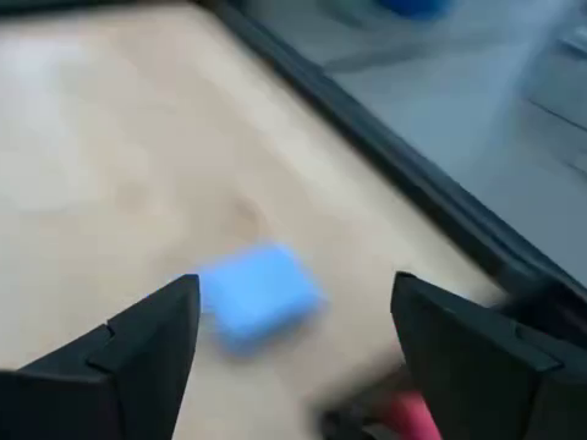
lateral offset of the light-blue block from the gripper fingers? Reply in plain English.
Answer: Should be 0.010 metres left.
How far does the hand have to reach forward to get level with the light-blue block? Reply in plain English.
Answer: The light-blue block is 0.080 metres ahead.
